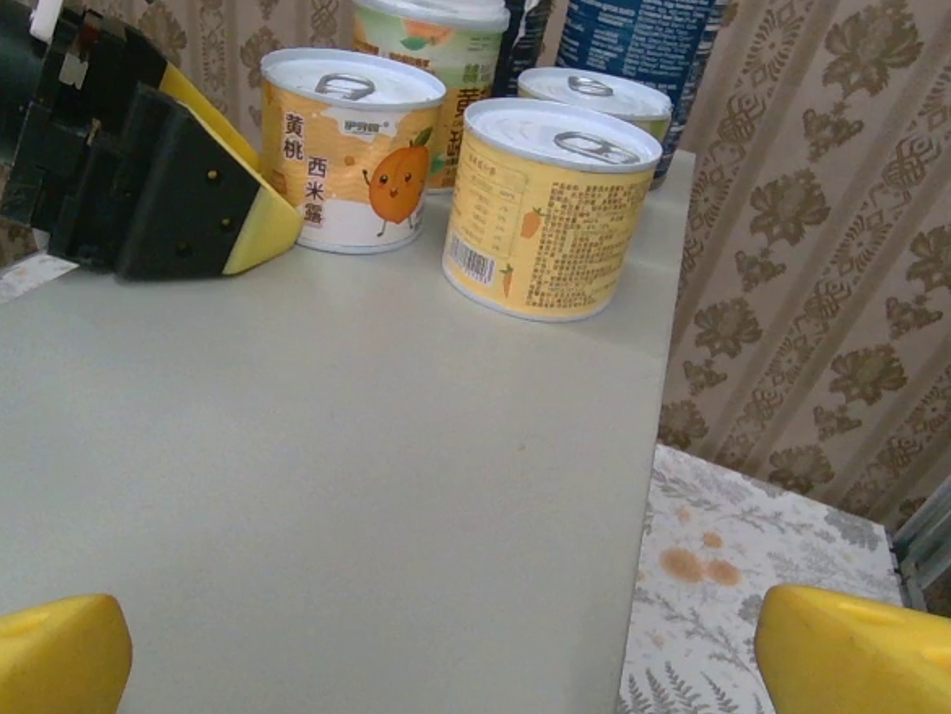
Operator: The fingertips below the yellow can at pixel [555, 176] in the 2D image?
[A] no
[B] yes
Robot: B
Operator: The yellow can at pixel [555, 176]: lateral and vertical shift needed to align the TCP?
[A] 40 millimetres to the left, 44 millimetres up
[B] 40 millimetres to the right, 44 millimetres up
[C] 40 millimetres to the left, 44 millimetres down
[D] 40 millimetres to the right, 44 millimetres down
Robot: B
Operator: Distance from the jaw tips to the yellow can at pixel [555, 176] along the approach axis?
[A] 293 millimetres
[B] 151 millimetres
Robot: B
